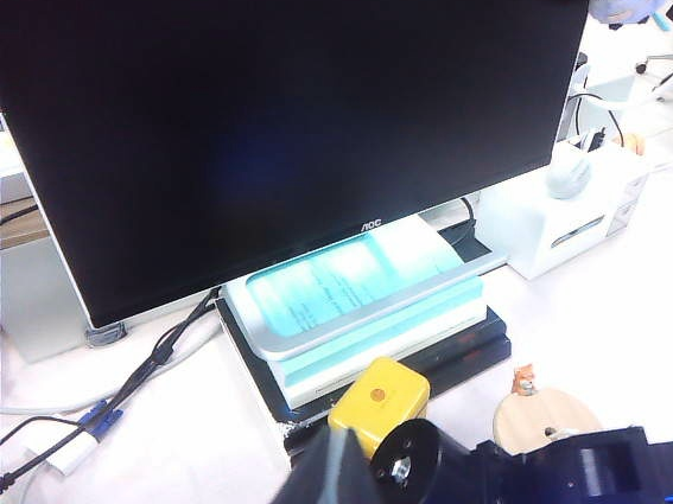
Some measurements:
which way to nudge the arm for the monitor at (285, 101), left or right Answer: left
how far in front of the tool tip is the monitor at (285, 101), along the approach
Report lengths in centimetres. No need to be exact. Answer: ~35 centimetres
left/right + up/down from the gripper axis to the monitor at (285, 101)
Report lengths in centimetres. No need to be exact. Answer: 8 centimetres to the left, 4 centimetres down
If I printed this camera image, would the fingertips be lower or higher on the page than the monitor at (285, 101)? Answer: lower
